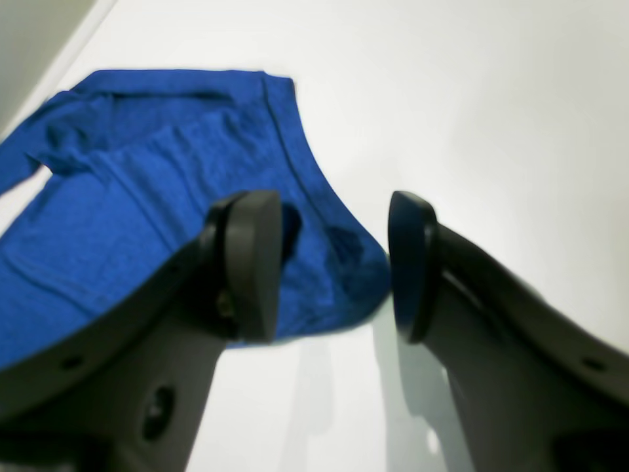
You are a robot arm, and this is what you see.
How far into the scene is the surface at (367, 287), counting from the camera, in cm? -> 16.6 centimeters
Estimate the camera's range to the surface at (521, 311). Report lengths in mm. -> 61 millimeters
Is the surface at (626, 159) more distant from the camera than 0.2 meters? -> no
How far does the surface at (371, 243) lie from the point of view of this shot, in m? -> 0.169 meters
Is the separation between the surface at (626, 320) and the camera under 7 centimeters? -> no
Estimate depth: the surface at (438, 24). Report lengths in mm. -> 182 millimeters
